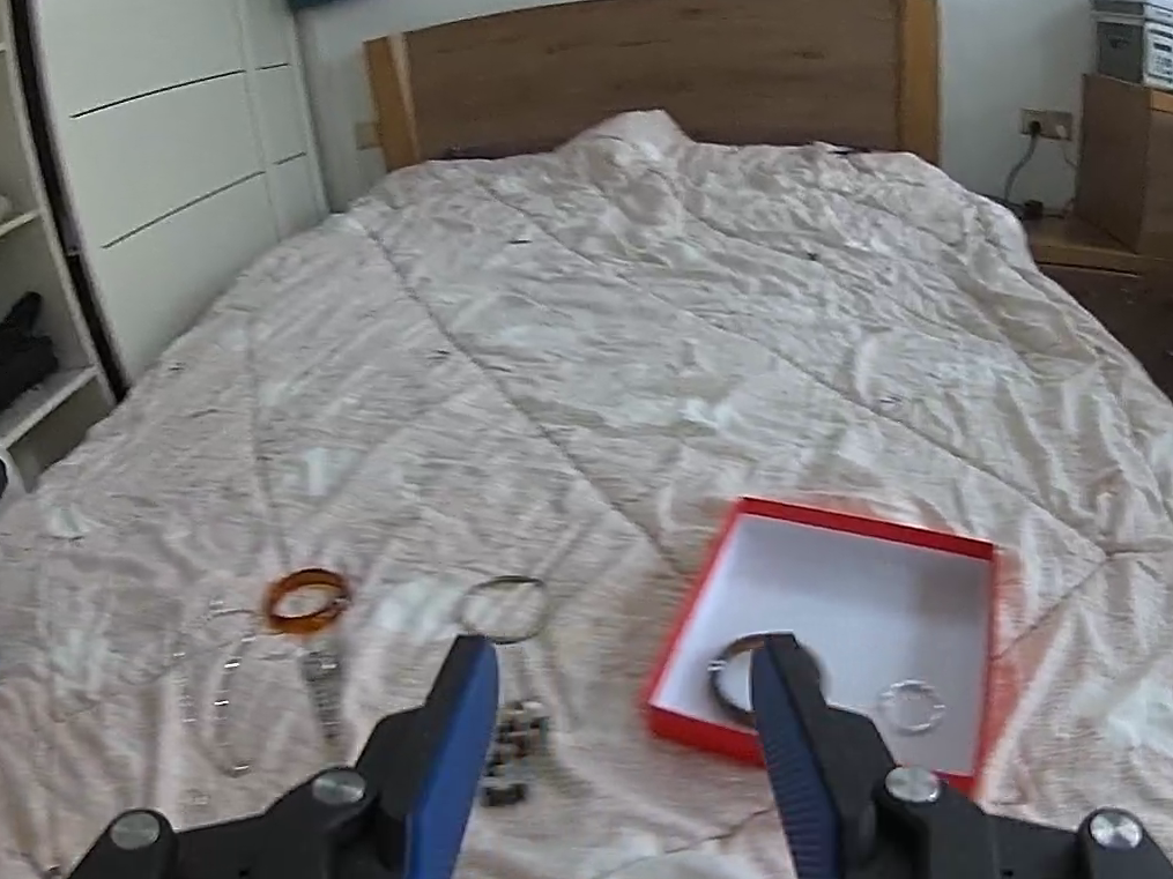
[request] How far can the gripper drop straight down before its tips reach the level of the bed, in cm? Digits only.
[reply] 27.2
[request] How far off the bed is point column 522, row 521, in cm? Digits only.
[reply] 0.0
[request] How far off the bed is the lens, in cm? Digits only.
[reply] 37.6
